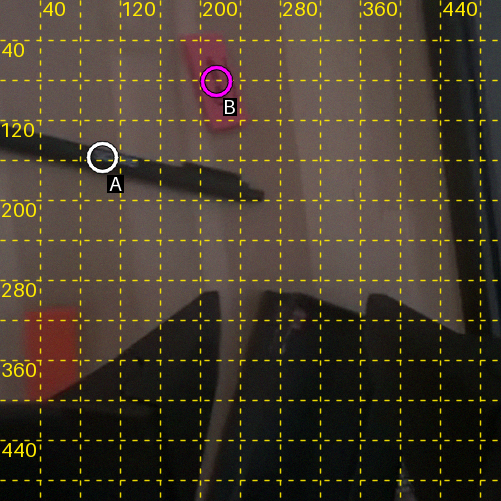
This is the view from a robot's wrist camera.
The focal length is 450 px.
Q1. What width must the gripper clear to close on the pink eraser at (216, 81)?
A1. About 19 mm.

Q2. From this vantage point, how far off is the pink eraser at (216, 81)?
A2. About 223 mm.

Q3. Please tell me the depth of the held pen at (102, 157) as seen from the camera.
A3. About 200 mm.

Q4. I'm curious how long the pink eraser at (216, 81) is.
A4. About 49 mm.

